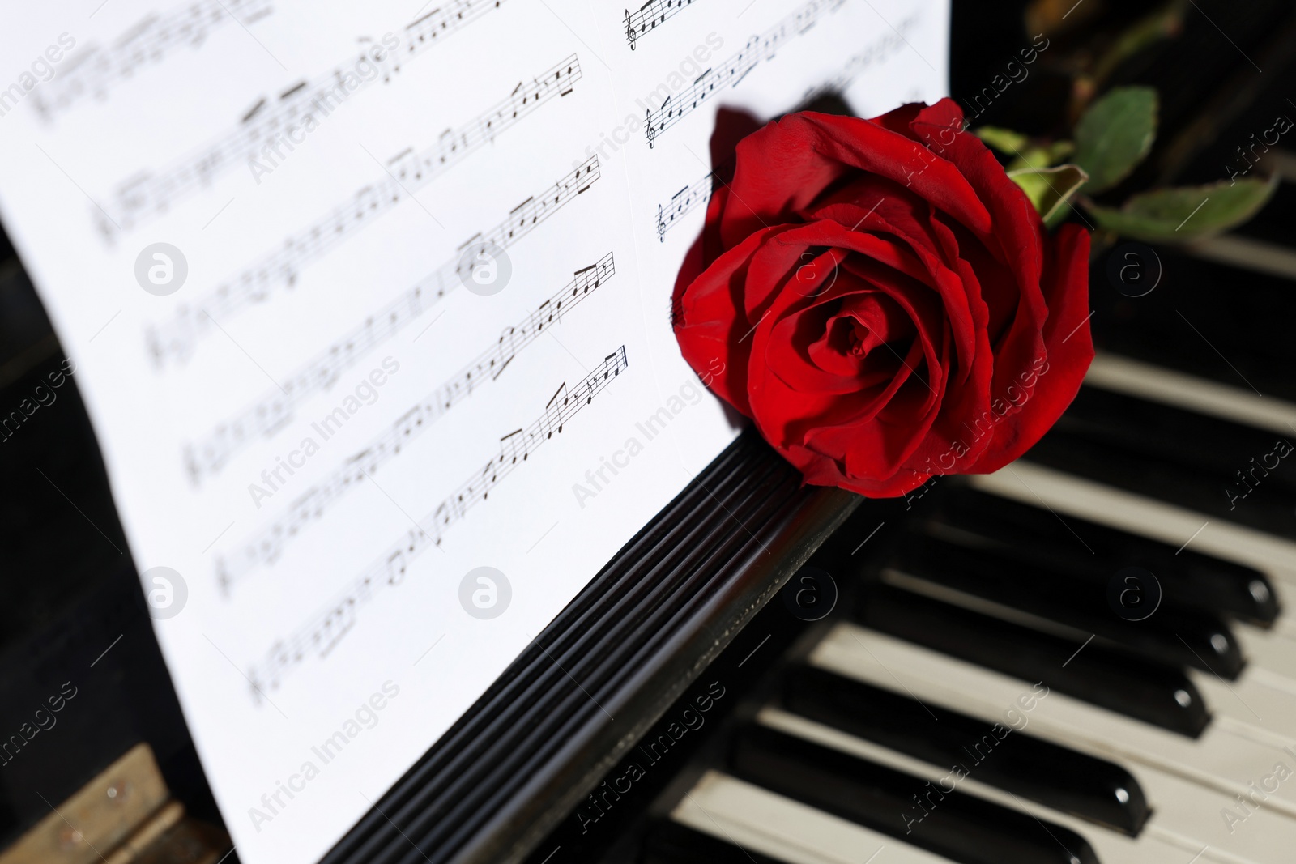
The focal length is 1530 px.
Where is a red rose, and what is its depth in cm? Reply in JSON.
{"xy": [884, 302], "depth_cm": 26.6}
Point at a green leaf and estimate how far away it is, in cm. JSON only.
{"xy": [1187, 210], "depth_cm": 33.8}
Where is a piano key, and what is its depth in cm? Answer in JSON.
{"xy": [971, 746], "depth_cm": 32.3}
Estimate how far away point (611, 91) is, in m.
0.242
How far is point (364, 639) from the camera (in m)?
0.226
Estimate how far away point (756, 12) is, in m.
0.263
